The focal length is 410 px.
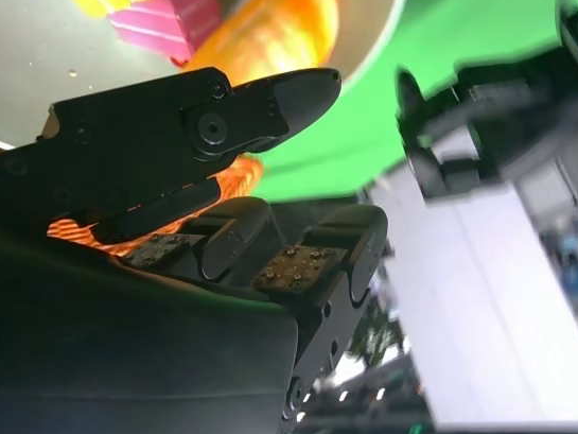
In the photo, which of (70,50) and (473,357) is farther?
(473,357)

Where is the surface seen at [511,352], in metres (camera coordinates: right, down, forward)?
(1.245, 0.760, 2.242)

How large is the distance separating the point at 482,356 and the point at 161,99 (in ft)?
8.936

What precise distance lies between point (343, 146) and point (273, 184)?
0.380ft

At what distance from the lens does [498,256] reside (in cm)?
220.2

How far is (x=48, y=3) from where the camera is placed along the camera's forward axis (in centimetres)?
22.3

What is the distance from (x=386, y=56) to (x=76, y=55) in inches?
10.04

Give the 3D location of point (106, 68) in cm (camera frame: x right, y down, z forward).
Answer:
(-11.6, -9.5, 26.5)

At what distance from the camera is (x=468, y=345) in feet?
8.021

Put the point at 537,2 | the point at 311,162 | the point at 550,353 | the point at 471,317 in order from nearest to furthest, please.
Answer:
the point at 537,2
the point at 311,162
the point at 550,353
the point at 471,317

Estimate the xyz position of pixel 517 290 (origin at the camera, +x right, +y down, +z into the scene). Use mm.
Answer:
(1225, 393, 2154)

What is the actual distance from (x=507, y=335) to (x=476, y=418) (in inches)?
25.41

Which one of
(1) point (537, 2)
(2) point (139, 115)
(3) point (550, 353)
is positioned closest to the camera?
(2) point (139, 115)

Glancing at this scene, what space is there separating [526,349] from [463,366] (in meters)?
0.439

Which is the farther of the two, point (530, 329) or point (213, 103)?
point (530, 329)

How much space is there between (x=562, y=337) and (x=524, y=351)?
227 mm

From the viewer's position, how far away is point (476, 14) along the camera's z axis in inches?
13.87

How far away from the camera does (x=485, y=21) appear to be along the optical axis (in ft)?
1.203

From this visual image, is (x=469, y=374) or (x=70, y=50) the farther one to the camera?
(x=469, y=374)

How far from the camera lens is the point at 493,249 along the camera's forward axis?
221.9 centimetres

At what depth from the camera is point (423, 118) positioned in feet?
0.888

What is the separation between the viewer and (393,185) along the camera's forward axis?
2.671 metres

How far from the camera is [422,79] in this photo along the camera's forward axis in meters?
0.433
